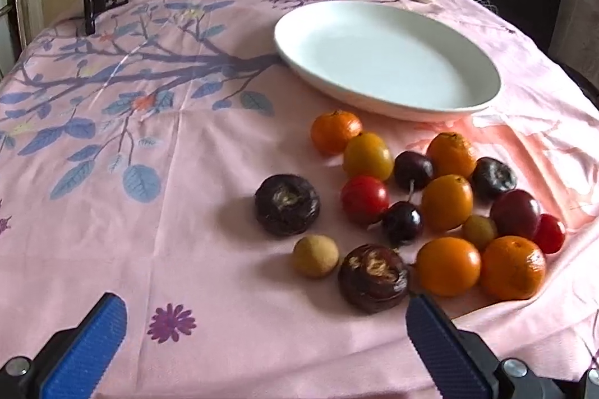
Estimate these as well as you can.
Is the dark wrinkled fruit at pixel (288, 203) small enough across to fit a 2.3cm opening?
no
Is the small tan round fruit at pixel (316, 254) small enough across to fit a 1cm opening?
no
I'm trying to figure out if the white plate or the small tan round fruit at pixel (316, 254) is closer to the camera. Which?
the small tan round fruit
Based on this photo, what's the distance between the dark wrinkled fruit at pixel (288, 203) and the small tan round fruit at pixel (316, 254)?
3.8cm
